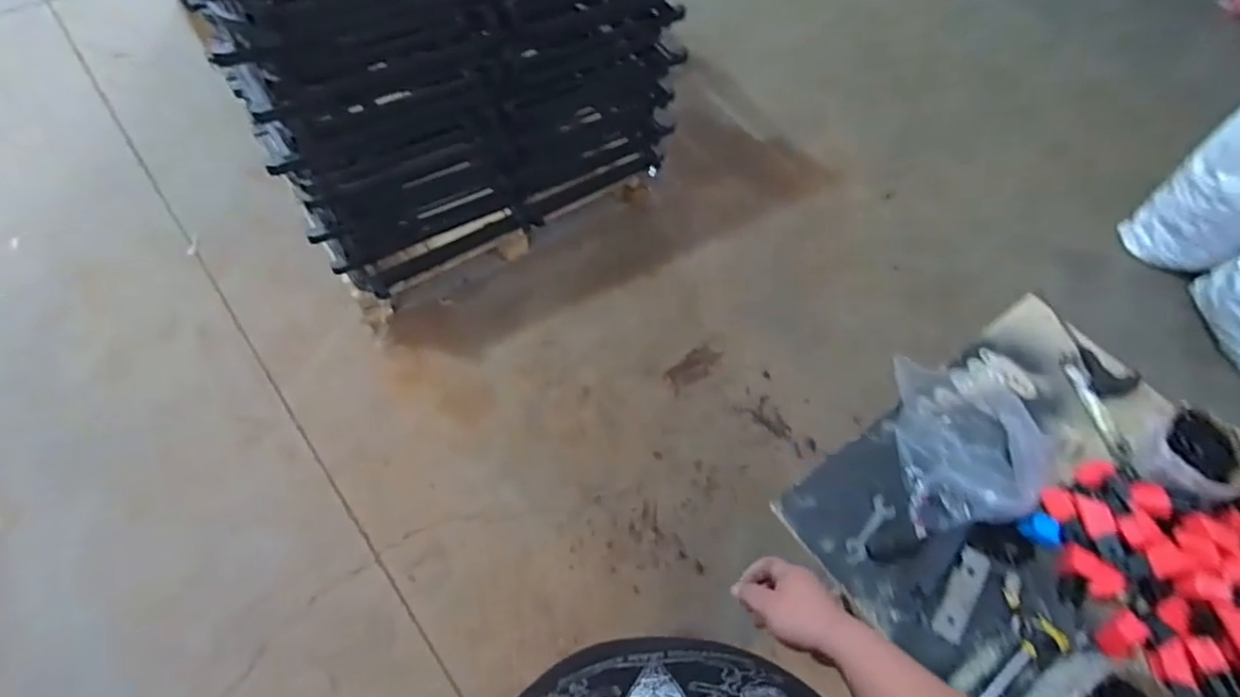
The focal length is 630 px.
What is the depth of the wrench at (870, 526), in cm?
81.9
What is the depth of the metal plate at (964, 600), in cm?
77.6
